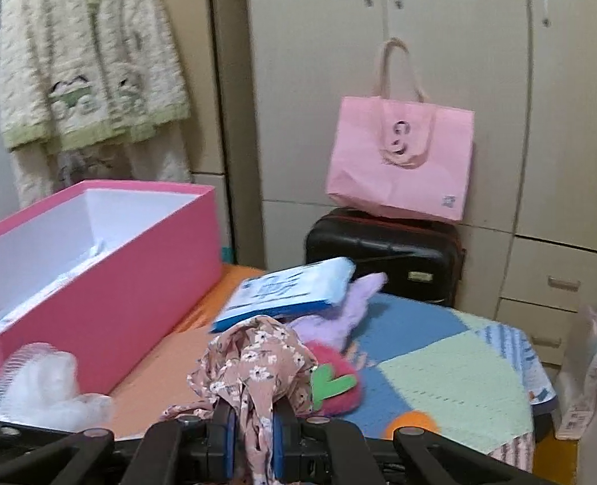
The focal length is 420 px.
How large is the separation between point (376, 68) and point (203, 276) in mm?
765

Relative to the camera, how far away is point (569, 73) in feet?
2.65

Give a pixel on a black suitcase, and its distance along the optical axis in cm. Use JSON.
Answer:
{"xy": [384, 251], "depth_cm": 91.1}

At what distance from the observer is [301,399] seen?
0.14 m

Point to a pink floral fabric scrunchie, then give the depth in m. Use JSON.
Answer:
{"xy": [253, 361], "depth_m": 0.134}

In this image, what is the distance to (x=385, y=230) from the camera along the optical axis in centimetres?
94.8

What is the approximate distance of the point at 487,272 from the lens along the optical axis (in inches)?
42.32

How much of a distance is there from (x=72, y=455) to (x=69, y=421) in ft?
0.36

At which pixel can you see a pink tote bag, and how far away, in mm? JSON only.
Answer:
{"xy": [399, 161], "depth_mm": 928}

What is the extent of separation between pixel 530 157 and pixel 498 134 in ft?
0.32

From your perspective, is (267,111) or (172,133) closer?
(267,111)

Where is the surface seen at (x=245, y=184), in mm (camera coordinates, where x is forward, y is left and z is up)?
(1415, 172, 197)

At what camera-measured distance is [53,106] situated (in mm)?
910

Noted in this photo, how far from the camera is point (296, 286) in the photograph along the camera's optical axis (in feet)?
1.26

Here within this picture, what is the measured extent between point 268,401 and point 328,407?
0.584 feet

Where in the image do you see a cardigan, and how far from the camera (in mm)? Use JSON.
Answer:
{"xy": [87, 42], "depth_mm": 931}

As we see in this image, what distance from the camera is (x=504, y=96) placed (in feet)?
2.93

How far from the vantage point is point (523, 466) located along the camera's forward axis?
24.6 cm

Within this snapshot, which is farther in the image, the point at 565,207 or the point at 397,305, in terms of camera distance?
the point at 565,207

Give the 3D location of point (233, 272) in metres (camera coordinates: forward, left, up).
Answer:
(0.504, 0.077, -0.036)

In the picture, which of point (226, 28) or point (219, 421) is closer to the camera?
point (219, 421)
